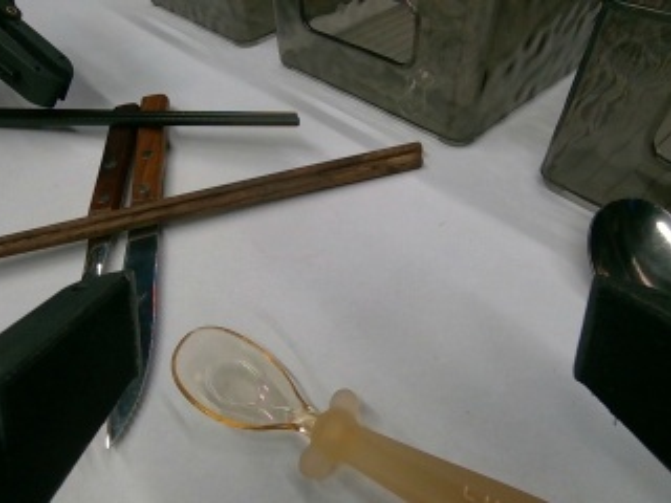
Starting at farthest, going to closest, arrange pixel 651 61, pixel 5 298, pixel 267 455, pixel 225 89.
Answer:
pixel 225 89 > pixel 5 298 > pixel 651 61 > pixel 267 455

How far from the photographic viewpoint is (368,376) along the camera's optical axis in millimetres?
152

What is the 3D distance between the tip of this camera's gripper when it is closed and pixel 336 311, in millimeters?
59

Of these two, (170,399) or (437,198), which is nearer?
(170,399)

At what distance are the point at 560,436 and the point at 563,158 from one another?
11.5 centimetres

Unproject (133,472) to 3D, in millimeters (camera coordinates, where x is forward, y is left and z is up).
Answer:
(133, 61, -66)

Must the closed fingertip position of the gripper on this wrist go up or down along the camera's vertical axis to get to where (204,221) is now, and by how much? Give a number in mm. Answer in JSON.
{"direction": "up", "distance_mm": 20}

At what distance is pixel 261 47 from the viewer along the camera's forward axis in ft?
1.058

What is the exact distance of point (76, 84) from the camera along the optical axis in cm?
30.3

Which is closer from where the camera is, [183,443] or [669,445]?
[669,445]

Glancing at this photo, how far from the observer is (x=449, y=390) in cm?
14.7

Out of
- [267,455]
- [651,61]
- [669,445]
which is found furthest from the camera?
[651,61]

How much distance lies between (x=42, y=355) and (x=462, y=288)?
0.473 feet

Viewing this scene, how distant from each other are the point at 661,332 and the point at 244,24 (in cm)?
31.7

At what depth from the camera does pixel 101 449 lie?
0.452 feet

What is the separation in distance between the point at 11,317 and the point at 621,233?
23.2 cm

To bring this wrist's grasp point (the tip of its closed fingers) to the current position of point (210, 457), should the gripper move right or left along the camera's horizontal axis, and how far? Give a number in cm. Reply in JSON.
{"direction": "left", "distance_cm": 4.0}

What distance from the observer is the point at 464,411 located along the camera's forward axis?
0.468 ft

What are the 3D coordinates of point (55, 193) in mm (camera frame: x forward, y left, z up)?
(224, 143, 30)

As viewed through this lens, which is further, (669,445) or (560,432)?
(560,432)

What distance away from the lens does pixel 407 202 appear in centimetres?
20.7

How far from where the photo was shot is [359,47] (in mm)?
243

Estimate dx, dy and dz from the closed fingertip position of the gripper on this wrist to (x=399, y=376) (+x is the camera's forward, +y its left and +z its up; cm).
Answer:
(3.9, -1.8, -3.4)

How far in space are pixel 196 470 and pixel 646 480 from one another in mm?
126

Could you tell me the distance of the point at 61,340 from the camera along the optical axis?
6.3 centimetres

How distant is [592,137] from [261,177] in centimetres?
13.7

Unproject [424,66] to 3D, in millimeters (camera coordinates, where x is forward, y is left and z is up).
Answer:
(217, -42, 88)
